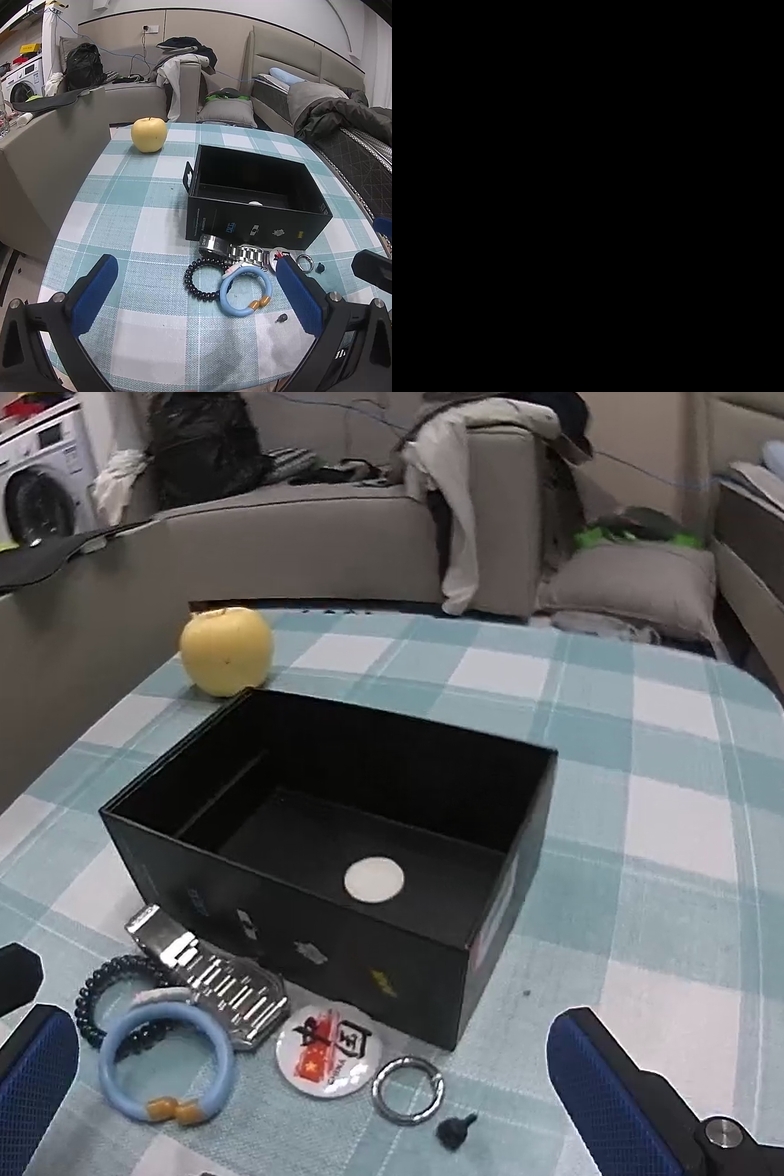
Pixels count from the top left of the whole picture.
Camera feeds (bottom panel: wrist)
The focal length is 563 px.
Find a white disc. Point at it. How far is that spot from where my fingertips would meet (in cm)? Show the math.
Where the fingertips would meet: at (320, 1002), depth: about 12.9 cm
White disc: at (374, 880), depth: about 28.1 cm
Ahead = object depth - fingertip depth = 28.1 - 12.9 = 15.2 cm
Right of the fingertips: about 2.8 cm
Down from the fingertips: about -2.0 cm
Straight-line distance = sqrt(ahead^2 + right^2 + down^2) = sqrt(15.2^2 + 2.8^2 + (-2.0)^2) = 15.6 cm
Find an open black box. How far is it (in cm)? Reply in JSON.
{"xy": [336, 846], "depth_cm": 30.5}
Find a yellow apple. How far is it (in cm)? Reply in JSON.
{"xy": [227, 651], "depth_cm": 40.4}
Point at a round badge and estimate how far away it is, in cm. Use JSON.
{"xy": [327, 1051], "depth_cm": 21.4}
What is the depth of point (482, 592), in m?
1.231
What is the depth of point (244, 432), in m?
1.337
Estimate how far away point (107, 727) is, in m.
0.452
